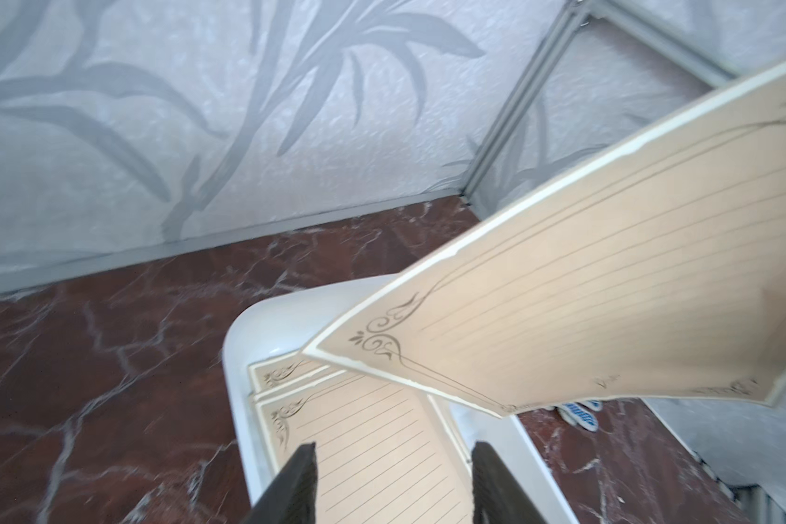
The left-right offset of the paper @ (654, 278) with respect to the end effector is 106 mm to the right.
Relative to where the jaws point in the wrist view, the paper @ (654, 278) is 31 mm up.
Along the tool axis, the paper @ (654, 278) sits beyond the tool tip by 52 mm.
